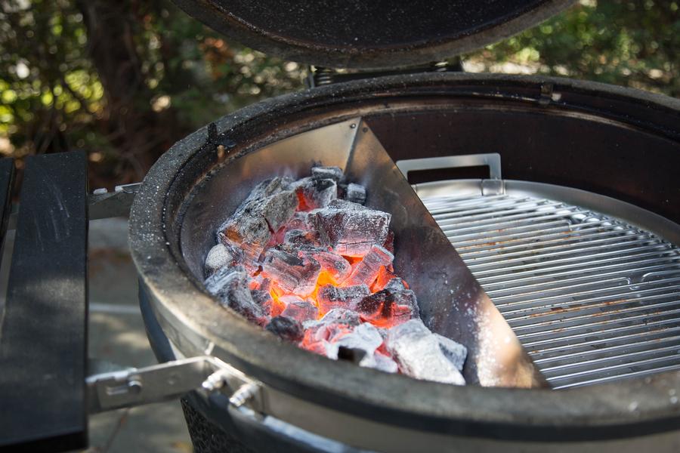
At what distance from the camera does the metal bracket seen at (x=171, y=384) appear?
29.7 inches
From the camera's point of view, is the grill handle seen at (x=461, y=163) or the spot at pixel (x=576, y=355) farther away?
the grill handle seen at (x=461, y=163)
How far is the grill handle seen at (x=461, y=163) to the metal bracket seen at (x=171, y=384)?
20.2 inches
Which is further off, the spot at pixel (x=279, y=156) or the spot at pixel (x=612, y=355)?
the spot at pixel (x=279, y=156)
The spot at pixel (x=75, y=204) is how far from the camera?
36.3 inches
For the log: distance between the spot at pixel (x=612, y=355) and the spot at pixel (x=75, y=204)?
19.4 inches
